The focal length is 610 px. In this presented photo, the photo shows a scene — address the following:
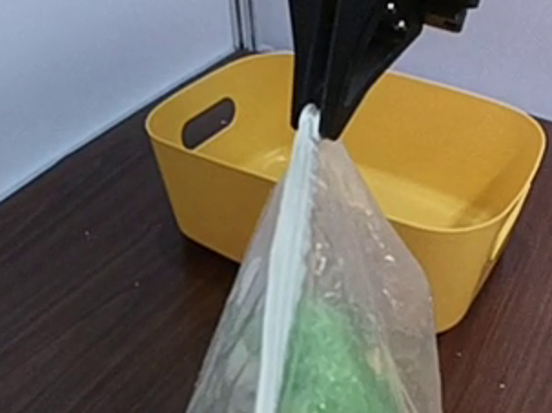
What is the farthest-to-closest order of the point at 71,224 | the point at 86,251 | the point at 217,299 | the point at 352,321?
the point at 71,224
the point at 86,251
the point at 217,299
the point at 352,321

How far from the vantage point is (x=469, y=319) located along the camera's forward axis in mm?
467

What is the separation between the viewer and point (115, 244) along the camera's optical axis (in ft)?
1.853

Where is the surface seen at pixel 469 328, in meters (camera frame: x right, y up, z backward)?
(0.153, -0.093, -0.460)

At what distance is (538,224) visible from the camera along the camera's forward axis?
1.848ft

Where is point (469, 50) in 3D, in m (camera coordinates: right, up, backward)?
(0.268, 0.220, -0.808)

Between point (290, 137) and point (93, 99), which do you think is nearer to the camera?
point (290, 137)

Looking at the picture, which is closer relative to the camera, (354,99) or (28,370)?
(354,99)

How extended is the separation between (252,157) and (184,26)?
332mm

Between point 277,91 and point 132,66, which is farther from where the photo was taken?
point 132,66

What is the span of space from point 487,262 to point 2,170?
1.762 ft

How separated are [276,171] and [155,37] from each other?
32.6 cm

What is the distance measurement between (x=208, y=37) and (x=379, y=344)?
0.820 m

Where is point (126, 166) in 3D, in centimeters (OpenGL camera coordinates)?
(-16.9, 4.7, -68.3)

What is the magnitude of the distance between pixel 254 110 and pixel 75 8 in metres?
0.272

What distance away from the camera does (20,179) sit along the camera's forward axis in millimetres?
696

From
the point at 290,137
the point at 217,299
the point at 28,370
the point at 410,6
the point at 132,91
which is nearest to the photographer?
the point at 410,6

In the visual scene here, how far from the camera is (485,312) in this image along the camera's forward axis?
0.472m

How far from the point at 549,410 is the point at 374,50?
0.937 feet

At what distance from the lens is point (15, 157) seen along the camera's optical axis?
2.235 feet

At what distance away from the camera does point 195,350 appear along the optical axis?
0.453 m

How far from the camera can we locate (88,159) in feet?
2.307

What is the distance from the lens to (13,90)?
65.5 centimetres
